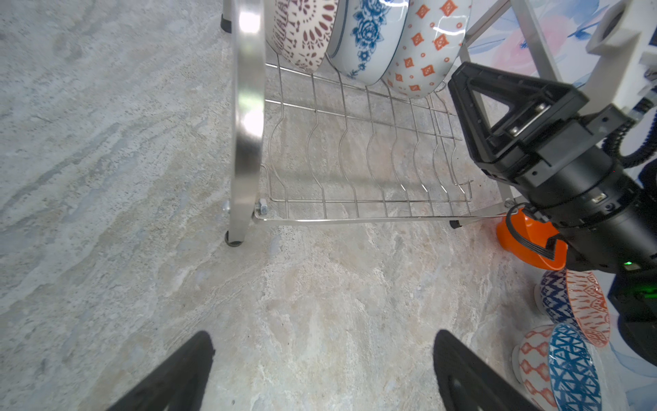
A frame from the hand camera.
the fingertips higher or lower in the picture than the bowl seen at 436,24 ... Lower
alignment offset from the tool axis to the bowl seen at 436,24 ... Right 0.098 meters and up 0.132 meters
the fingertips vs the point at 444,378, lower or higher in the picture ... Higher
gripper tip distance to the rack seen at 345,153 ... 0.227 meters
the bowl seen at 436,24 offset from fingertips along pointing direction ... 0.182 meters
